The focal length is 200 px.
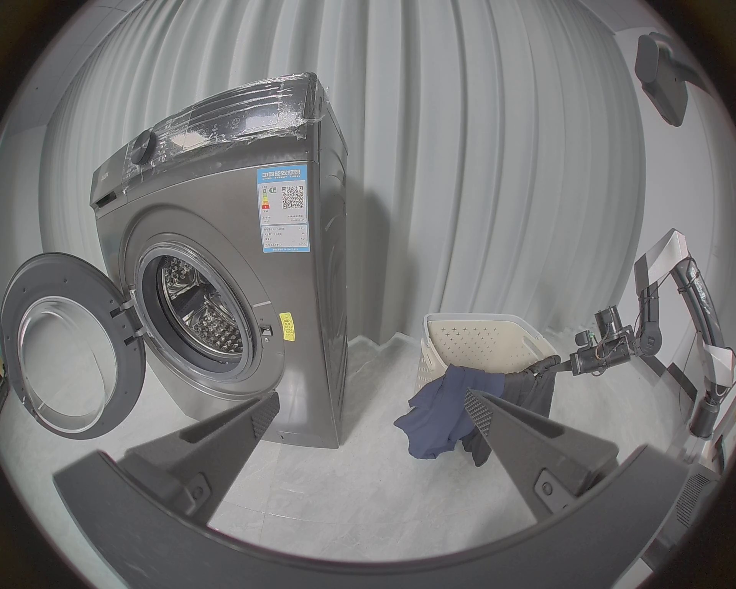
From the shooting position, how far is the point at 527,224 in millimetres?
798

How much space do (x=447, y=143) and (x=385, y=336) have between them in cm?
88.9

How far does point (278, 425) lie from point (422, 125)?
1140 mm

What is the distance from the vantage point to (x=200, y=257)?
263mm

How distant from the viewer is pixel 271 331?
0.316 m

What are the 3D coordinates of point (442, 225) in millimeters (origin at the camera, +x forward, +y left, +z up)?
(745, -296, 276)

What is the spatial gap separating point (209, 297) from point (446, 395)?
822 mm

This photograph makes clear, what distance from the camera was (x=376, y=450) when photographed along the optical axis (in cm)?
52.4

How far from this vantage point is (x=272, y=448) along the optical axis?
1.622 feet

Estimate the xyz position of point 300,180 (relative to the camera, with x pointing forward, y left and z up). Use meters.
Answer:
(0.214, 0.081, 0.137)

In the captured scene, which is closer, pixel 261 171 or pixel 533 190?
pixel 261 171

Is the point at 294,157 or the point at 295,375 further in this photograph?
the point at 295,375

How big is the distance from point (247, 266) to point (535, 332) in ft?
2.525

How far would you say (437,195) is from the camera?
2.345 feet

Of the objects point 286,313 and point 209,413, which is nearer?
point 286,313

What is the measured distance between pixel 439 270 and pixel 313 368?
0.664 meters

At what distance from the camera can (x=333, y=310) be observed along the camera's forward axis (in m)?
0.397

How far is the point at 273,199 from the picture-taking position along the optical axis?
0.728 ft

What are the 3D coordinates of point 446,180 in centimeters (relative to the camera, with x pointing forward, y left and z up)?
(67.1, -29.9, 43.9)

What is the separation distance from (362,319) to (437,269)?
43.4 cm

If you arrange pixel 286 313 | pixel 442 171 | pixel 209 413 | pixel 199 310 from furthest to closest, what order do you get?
pixel 442 171 > pixel 199 310 > pixel 209 413 > pixel 286 313

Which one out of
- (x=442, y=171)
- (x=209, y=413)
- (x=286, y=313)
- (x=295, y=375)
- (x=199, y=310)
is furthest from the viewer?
(x=442, y=171)

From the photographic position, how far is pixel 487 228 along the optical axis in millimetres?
731
